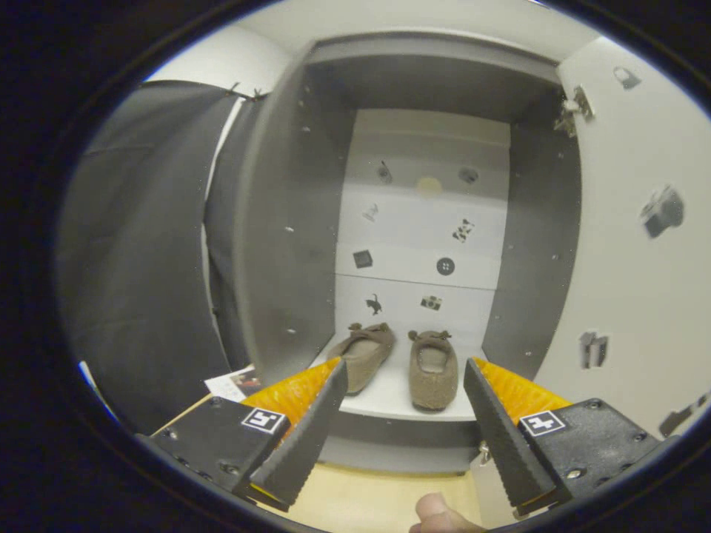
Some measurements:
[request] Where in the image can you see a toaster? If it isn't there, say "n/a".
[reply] n/a
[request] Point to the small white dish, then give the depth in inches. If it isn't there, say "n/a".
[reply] n/a
